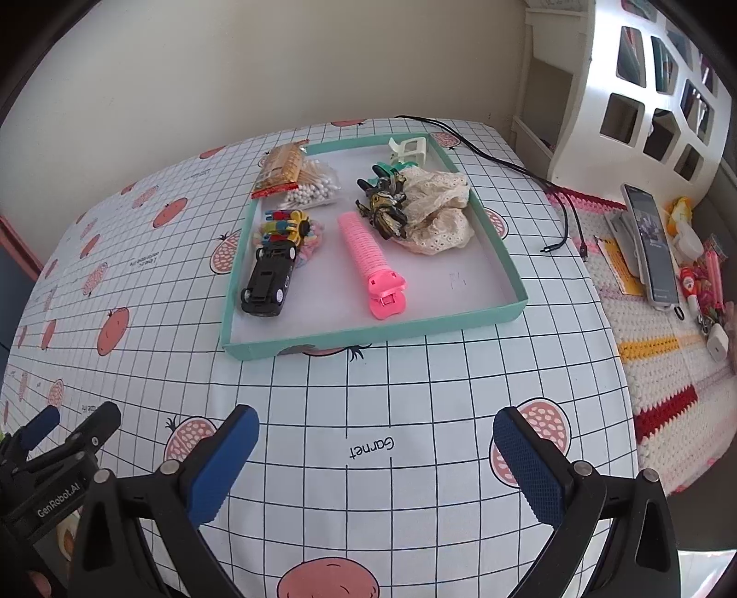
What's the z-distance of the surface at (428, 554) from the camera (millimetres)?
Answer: 139 mm
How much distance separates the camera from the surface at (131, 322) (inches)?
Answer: 9.7 in
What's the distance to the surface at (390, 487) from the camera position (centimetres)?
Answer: 16.5 cm
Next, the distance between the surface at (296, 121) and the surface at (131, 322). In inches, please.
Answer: 20.5 in
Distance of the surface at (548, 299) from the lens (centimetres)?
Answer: 22.5 cm
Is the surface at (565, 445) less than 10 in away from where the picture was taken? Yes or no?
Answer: yes
